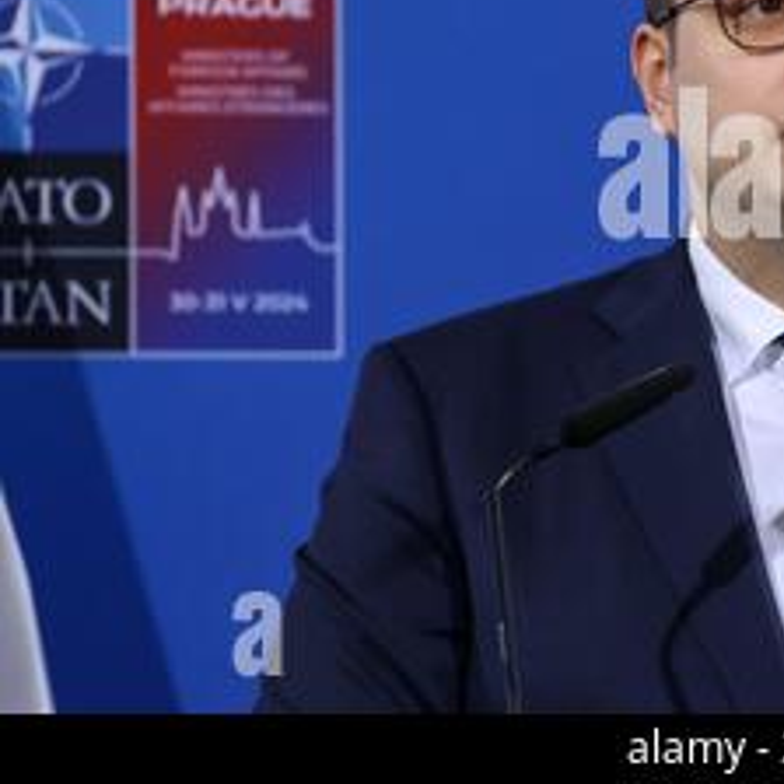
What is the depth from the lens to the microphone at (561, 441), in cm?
383.7
